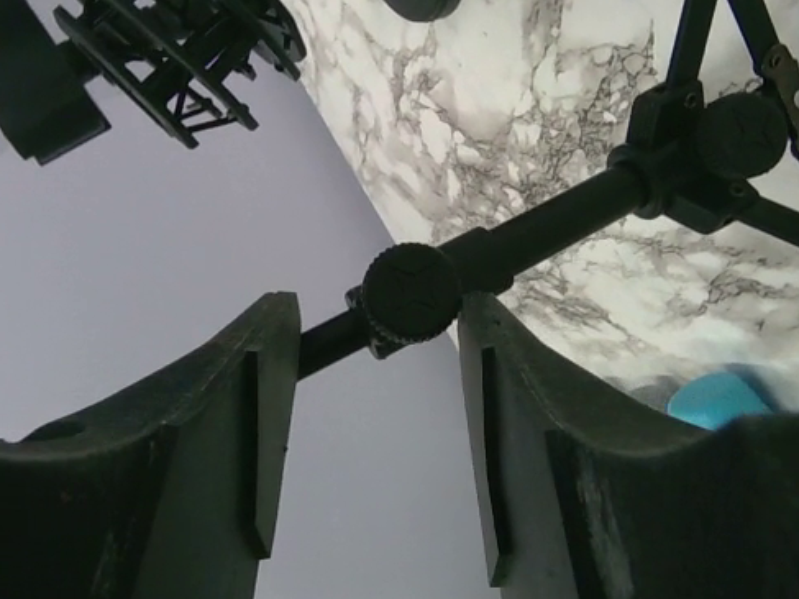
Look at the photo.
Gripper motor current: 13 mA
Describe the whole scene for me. A black tripod-like stand runs diagonally across the view, with a round knob between the two dark gripper jaws. Behind it are a white and grey marbled surface and a plain pale grey area. A black bracket is at the upper left, and part of a blue object shows at the lower right.
I'd like to know the width of the round knurled knob at 410,294. 0.022 m
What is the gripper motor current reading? 13 mA
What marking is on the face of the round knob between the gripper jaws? It has a star-shaped marking on its face.
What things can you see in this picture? I can see two dark gripper jaws, a black tripod-like stand with round knobs, a black slatted bracket, a marbled surface and part of a blue object.
